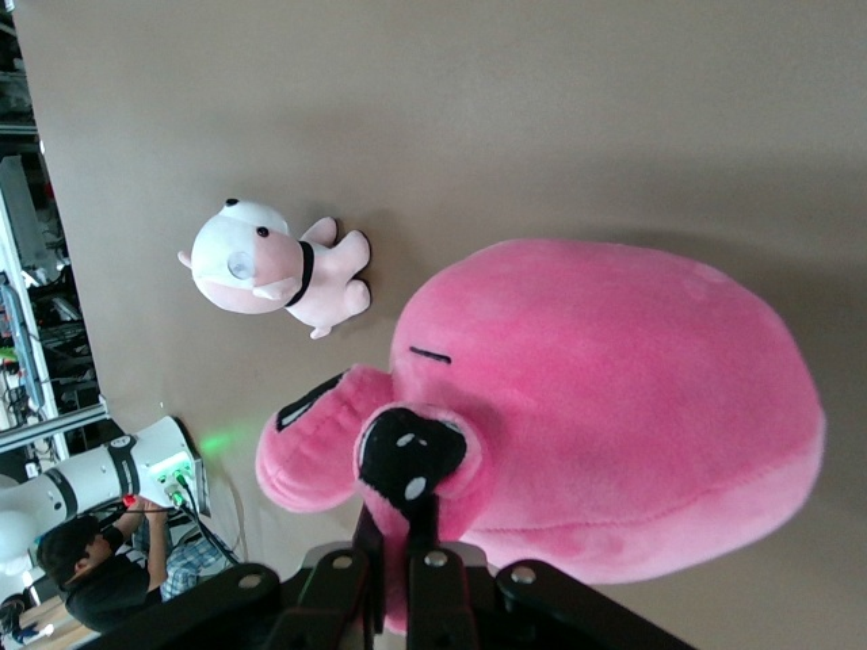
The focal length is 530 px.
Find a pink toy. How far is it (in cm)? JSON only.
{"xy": [606, 412], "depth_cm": 16.7}
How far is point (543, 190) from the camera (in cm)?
41.8
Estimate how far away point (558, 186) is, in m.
0.41
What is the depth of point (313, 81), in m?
0.58
